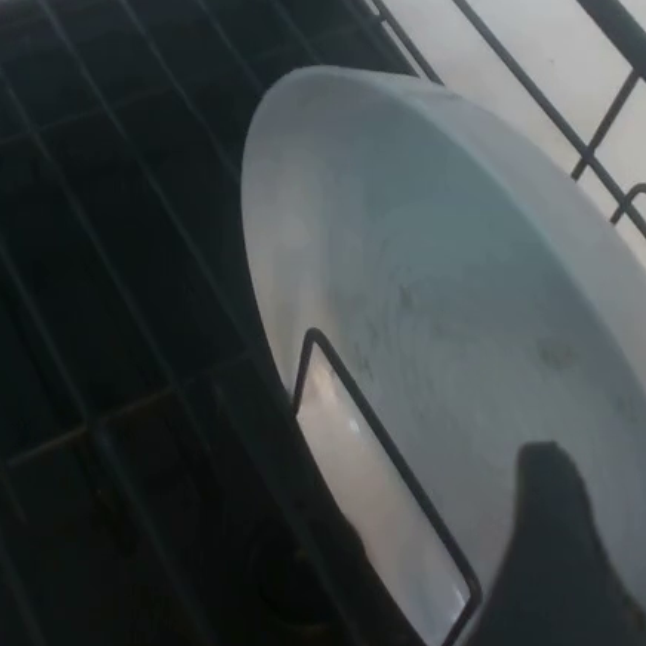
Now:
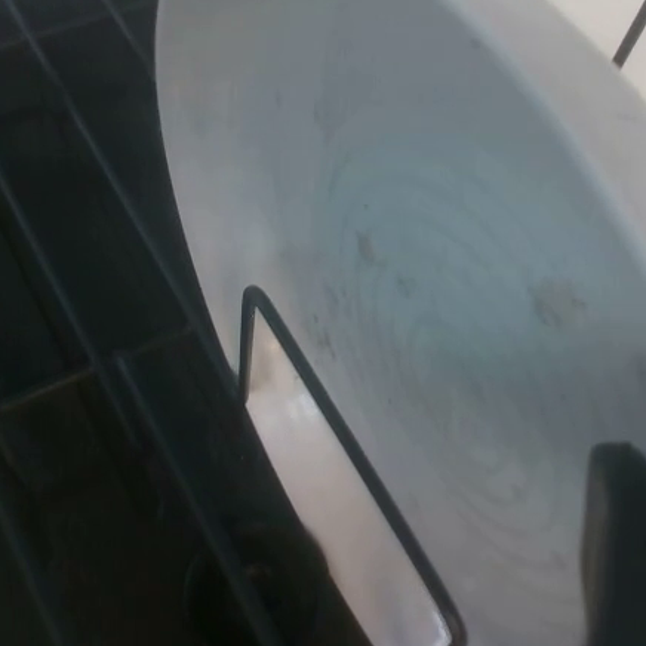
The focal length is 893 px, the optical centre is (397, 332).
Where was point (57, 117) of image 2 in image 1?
[133, 177]
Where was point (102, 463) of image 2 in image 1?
[181, 465]
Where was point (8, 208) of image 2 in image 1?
[95, 255]
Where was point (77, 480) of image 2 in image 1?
[161, 479]
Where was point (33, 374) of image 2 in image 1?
[122, 393]
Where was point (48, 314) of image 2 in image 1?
[132, 344]
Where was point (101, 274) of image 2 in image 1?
[174, 310]
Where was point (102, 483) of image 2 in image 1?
[181, 482]
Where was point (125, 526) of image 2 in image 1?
[200, 516]
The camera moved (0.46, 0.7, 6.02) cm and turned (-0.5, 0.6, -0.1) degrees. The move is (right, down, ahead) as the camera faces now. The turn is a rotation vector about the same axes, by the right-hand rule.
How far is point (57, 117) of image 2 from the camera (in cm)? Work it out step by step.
In image 1: (133, 177)
Lens distortion: small
Without the rotation = (133, 177) rotated by (0.5, -0.6, 0.1) degrees = (123, 168)
Disparity in x = 123 − 57 = 66 px
Pixels from centre = 123 − 397 = -274 px
Depth = (focal length × move right − pixels from centre × move ahead) / disparity = (893 × 0.46 − (-274) × 6.02) / 66 = (410.78 − (-1649.48)) / 66 = 2060.26 / 66 = 31.2 cm
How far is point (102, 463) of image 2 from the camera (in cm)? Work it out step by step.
In image 1: (181, 465)
Lens distortion: small
Without the rotation = (181, 465) rotated by (0.5, -0.6, 0.1) degrees = (171, 457)
Disparity in x = 171 − 102 = 69 px
Pixels from centre = 171 − 397 = -226 px
Depth = (focal length × move right − pixels from centre × move ahead) / disparity = (893 × 0.46 − (-226) × 6.02) / 69 = (410.78 − (-1360.52)) / 69 = 1771.3 / 69 = 25.7 cm
